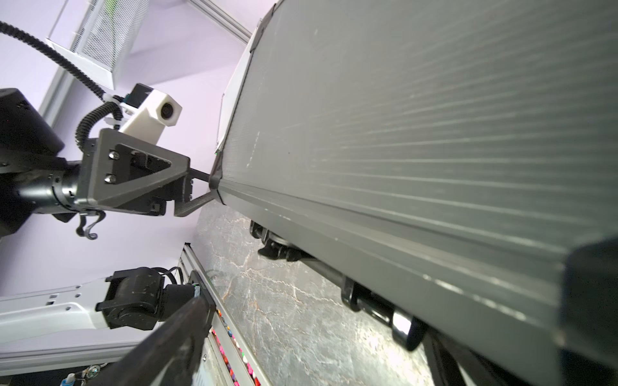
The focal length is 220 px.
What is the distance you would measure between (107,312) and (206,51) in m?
0.733

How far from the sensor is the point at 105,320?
0.341 metres

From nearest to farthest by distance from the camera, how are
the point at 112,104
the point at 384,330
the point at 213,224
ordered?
the point at 384,330 → the point at 112,104 → the point at 213,224

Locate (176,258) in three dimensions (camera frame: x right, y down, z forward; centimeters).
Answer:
(-42.9, 21.3, 69.2)

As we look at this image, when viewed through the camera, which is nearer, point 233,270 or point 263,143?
point 263,143

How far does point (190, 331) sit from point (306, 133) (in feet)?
0.320

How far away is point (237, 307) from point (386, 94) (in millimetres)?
340

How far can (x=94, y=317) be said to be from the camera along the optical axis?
0.335m

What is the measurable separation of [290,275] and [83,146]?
247mm

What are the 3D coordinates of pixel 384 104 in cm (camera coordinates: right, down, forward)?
(2.7, -2.8, 7.8)

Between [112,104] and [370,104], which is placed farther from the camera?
[112,104]

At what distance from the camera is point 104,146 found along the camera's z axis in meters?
0.185

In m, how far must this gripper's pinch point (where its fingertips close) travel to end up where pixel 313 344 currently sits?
0.127

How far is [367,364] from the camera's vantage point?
0.153 m

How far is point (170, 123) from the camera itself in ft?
0.880

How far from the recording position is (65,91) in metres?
0.537

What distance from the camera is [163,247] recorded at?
671 mm

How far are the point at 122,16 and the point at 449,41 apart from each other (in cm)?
76.3

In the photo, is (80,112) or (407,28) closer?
(407,28)

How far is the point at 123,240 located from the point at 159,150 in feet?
1.949

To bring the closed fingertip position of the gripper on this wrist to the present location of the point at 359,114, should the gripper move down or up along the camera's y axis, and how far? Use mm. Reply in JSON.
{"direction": "up", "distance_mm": 78}

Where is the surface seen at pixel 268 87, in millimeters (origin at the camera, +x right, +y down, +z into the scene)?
(-42, -95, 218)

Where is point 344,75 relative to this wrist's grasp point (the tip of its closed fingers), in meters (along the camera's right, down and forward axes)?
(0.015, -0.100, 0.008)

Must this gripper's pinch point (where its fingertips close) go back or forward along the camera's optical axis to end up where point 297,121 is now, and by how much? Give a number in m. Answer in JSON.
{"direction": "forward", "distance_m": 0.036}

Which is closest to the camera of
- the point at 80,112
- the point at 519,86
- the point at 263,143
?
the point at 519,86

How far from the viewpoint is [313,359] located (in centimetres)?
18.9

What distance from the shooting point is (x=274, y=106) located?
0.184 m
